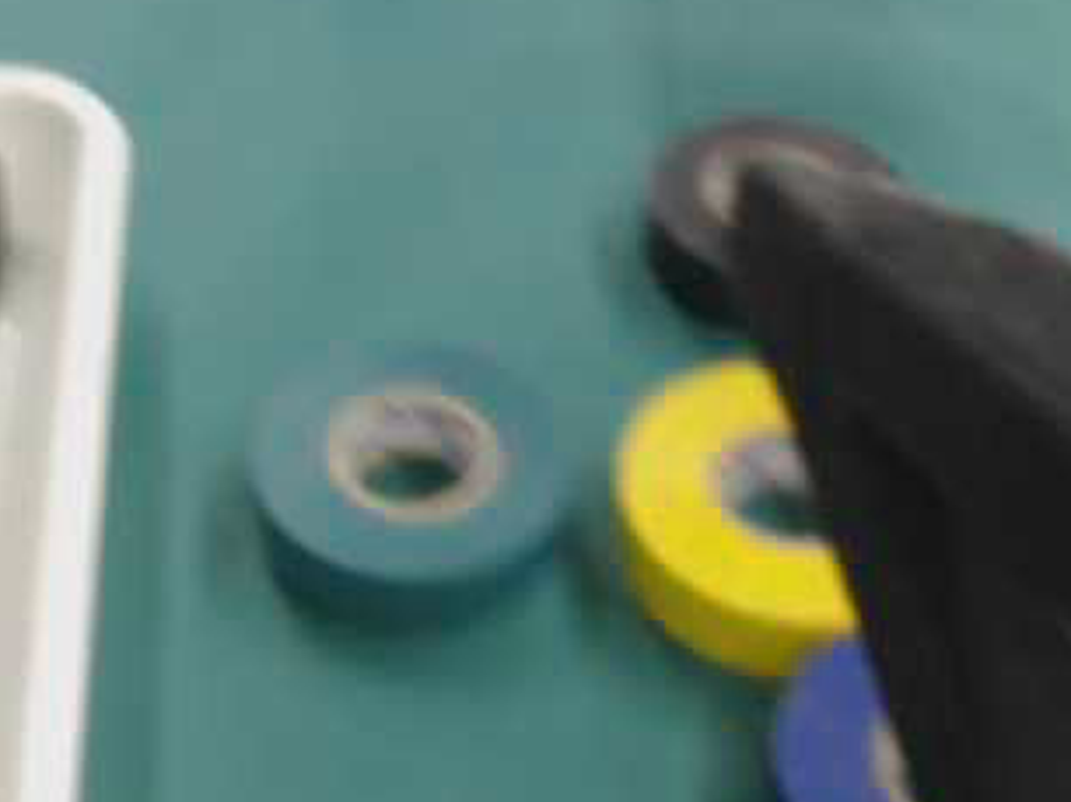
The blue tape at <442, 544> measures 6.7cm across.
The segment joining the blue tape at <442, 544> and the yellow roll at <747, 597> has a length of 6.5cm.
In this image, the depth of the yellow roll is roughly 46.5cm.
